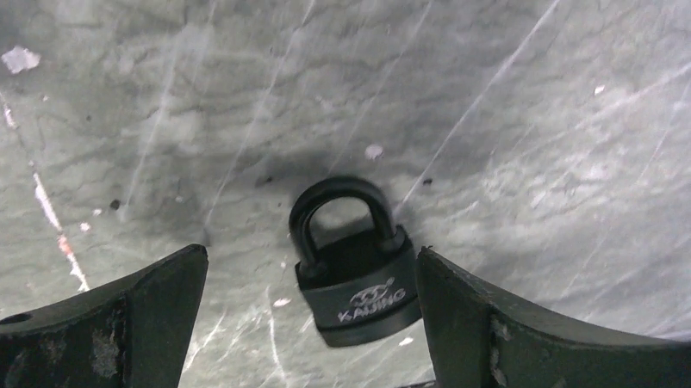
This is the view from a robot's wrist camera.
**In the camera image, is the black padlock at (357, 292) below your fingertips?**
yes

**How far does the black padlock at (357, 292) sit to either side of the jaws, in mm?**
right by 20 millimeters

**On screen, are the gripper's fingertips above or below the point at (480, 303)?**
above

